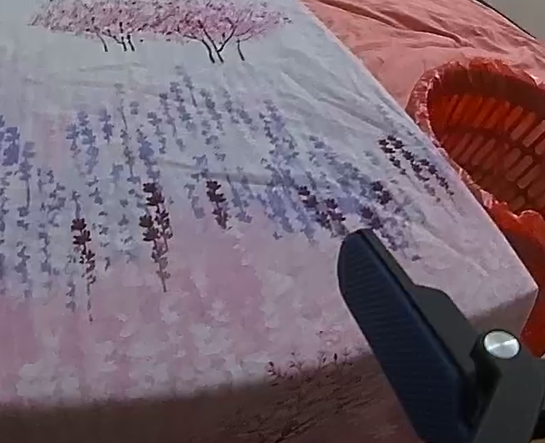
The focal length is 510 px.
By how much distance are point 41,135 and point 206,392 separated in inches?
7.86

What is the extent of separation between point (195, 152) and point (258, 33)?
192mm

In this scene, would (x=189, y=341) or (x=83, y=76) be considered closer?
(x=189, y=341)

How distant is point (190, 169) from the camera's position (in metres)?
0.317

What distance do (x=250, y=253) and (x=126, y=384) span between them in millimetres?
101

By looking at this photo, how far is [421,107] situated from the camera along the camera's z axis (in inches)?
17.53

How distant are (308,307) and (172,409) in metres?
0.085

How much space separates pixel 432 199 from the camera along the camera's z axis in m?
0.341

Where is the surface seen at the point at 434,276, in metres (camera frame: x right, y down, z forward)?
(0.096, 0.035, 0.294)

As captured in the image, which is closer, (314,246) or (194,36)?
(314,246)

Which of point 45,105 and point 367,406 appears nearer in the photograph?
point 367,406

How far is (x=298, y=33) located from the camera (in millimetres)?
478

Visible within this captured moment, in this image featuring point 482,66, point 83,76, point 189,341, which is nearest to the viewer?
point 189,341

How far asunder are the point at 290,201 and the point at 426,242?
0.296 ft

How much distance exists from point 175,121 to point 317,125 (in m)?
0.104

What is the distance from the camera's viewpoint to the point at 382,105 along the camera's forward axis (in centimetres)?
41.0

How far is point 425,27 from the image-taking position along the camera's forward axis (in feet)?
4.122

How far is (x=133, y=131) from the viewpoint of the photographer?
0.330 metres

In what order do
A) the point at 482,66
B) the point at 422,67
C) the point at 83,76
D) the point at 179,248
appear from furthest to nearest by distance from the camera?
the point at 422,67, the point at 482,66, the point at 83,76, the point at 179,248

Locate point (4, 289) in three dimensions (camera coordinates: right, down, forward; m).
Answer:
(-0.126, 0.038, 0.225)

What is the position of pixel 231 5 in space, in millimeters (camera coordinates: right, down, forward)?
(-38, -226, 508)

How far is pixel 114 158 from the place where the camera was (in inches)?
12.17

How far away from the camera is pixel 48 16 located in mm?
423
